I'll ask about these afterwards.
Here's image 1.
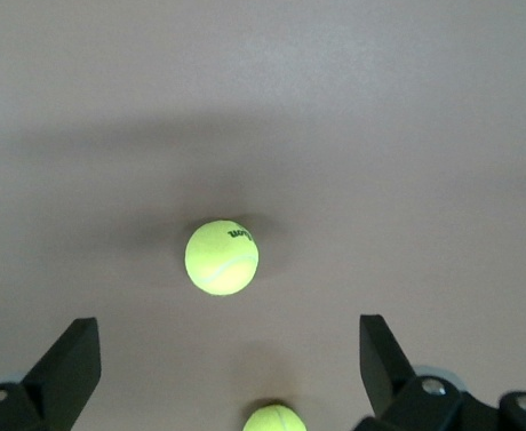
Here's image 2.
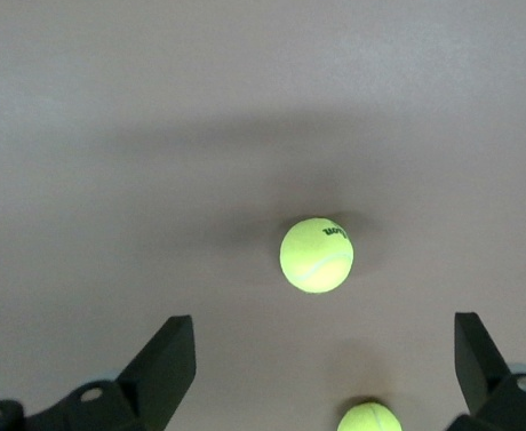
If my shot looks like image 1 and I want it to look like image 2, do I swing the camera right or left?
left

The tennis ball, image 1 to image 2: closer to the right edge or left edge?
right edge

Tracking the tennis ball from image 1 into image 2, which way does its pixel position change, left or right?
right

